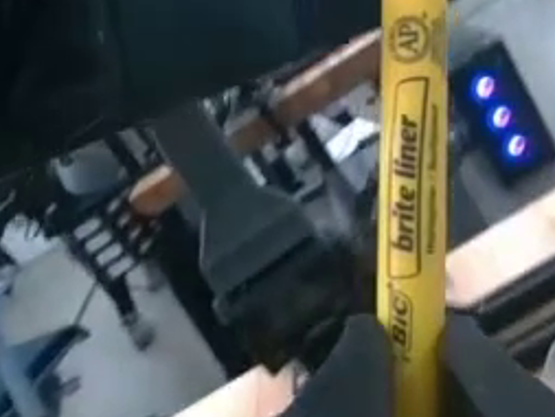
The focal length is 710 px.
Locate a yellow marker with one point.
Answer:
[413,159]

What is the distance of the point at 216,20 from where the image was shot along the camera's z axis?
0.339ft

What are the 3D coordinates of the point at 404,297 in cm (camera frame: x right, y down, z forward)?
(1.8, 1.3, 9.9)

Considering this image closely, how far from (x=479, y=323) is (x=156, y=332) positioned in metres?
2.66

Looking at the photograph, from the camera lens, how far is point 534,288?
0.46m

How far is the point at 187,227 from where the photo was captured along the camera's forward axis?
184.8 centimetres

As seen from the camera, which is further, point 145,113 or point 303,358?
point 303,358

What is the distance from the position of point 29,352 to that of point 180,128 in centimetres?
188.0

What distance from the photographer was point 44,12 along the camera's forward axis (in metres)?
0.12

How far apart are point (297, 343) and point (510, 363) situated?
13.34 inches

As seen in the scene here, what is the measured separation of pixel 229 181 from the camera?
430 mm

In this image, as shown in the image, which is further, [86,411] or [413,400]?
[86,411]

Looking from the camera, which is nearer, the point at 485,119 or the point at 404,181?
the point at 404,181

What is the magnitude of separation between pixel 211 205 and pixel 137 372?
98.57 inches

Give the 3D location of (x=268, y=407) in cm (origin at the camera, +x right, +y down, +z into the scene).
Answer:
(-0.6, 15.8, 56.1)

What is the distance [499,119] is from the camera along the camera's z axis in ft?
8.36

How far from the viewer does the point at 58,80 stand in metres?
0.13

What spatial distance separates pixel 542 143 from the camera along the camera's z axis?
256.1 cm
